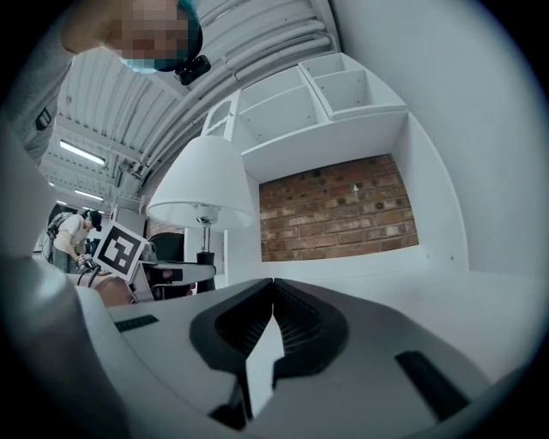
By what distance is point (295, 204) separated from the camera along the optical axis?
67.0 centimetres

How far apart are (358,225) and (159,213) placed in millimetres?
685

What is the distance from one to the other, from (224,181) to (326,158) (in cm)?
50.2

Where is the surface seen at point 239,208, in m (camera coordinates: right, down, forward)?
(-0.052, -0.013, 0.183)

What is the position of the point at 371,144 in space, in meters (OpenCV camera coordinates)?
(0.397, -0.302, 0.419)

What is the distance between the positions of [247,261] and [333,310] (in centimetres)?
48.0

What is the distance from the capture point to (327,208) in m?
0.597

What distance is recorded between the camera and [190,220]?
0.265m

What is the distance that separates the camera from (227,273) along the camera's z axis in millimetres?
391

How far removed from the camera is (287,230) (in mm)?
660

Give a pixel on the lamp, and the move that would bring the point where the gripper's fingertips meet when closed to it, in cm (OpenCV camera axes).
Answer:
[205, 189], offset (-8.6, -9.1, 5.0)

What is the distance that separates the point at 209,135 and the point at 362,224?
0.946 metres

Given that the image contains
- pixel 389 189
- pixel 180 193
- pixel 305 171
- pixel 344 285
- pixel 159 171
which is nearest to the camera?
pixel 180 193

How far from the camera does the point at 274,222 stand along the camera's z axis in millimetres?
700

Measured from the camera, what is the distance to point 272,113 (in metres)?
0.584

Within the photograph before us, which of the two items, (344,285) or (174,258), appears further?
(174,258)

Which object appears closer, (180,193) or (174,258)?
(180,193)

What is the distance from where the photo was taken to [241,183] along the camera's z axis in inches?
8.08
